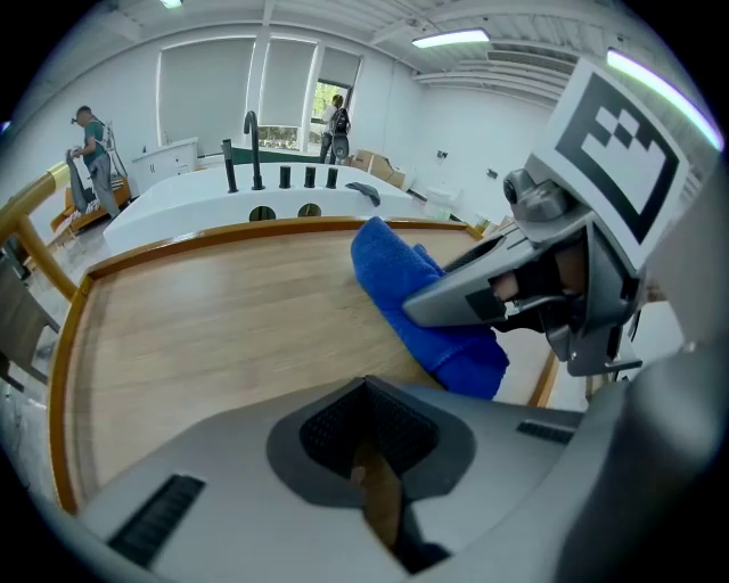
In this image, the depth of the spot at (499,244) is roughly 87mm.
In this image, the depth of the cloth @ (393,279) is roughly 131mm.
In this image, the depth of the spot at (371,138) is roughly 2650mm.
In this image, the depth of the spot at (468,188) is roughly 2381mm.
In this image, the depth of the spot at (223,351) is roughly 93mm.
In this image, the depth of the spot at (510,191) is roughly 82mm.
